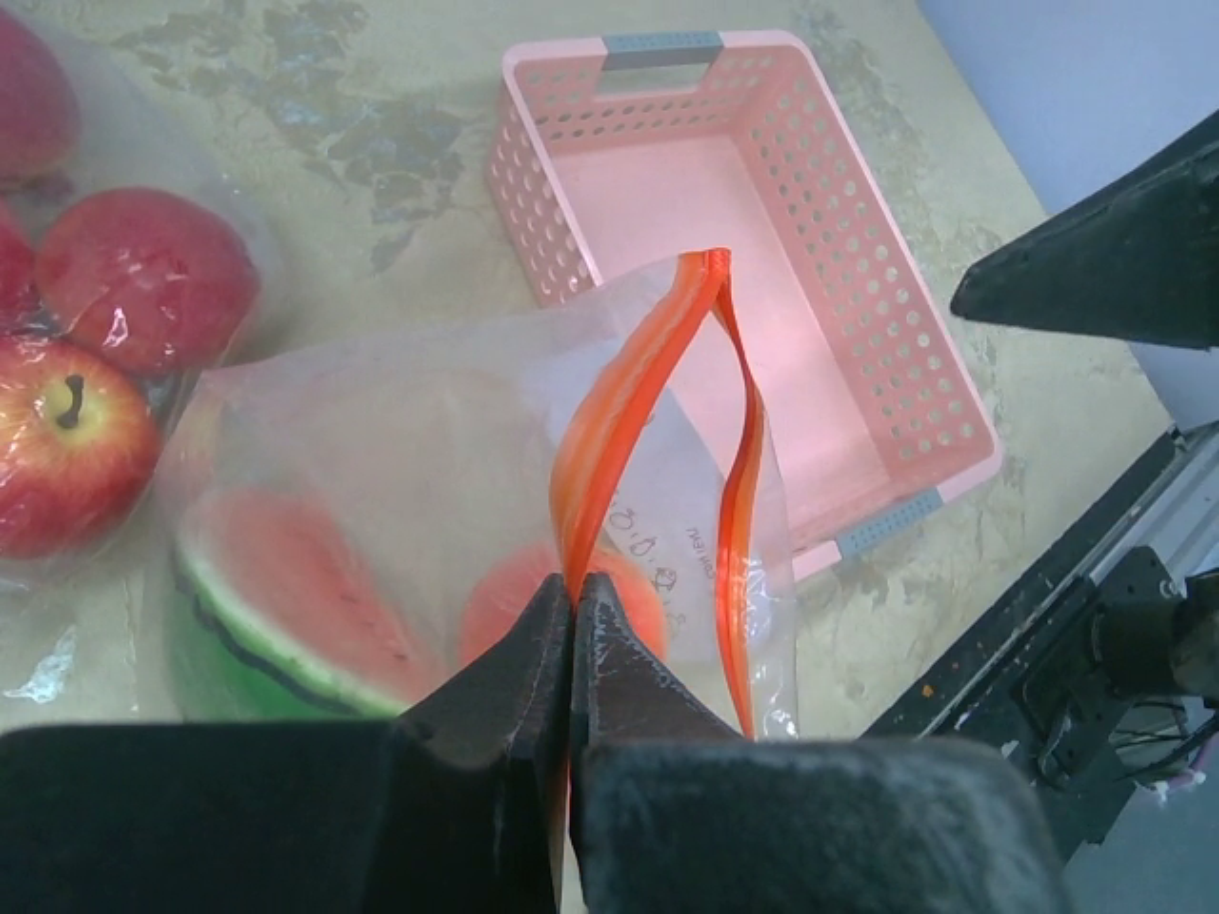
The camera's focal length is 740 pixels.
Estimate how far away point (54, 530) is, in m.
0.26
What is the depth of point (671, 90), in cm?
44.0
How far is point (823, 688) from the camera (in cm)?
43.3
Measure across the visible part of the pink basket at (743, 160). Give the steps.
Actual size ≈ 29.5 cm
Edge pixels: (606, 38), (859, 550)
Size in the image = √((859 − 606)² + (550 − 38)²) = 571 px
